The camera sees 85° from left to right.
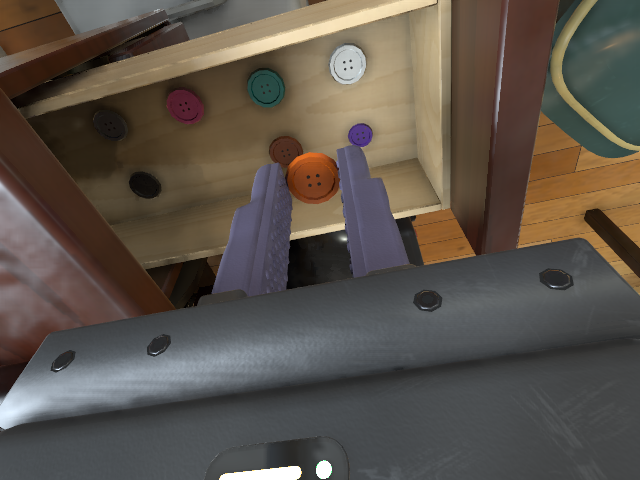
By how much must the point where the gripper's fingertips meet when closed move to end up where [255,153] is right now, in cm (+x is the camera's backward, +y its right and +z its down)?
(-11.0, -4.5, -3.7)

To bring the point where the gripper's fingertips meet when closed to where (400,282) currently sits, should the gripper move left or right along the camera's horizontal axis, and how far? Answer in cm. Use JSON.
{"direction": "right", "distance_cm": 1.8}

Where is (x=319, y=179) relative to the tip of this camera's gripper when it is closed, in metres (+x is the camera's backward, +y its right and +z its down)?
(0.002, 0.003, 0.002)

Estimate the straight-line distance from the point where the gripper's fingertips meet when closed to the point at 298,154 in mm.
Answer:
114

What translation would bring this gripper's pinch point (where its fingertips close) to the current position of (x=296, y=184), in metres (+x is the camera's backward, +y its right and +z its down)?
(0.000, -0.007, 0.004)

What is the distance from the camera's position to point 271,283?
0.327 feet

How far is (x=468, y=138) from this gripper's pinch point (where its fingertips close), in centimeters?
7.7

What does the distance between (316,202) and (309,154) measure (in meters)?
0.02

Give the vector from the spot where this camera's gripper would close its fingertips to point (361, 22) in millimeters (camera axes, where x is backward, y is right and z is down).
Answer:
(-4, 21, -69)

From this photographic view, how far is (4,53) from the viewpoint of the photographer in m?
0.75

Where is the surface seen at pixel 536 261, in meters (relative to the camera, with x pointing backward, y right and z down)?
(-0.061, 0.038, 0.004)

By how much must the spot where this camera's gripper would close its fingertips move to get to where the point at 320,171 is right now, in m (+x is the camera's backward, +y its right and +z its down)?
(0.004, 0.003, -0.001)

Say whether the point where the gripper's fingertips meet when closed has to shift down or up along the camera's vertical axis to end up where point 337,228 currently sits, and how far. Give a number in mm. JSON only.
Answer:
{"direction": "down", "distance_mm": 20}

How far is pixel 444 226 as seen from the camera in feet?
3.60

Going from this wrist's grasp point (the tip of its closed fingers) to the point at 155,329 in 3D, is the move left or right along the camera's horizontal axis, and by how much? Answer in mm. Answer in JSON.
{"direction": "left", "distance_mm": 30}

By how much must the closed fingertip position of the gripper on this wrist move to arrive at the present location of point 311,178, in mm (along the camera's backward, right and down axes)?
(2, -1, 2)

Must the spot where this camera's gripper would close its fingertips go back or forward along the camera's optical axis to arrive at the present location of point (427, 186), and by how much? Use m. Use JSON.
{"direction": "forward", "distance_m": 0.084}

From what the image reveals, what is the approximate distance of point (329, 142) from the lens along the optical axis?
25.6 cm

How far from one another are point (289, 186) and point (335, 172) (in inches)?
0.81

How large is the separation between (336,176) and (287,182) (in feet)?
0.07
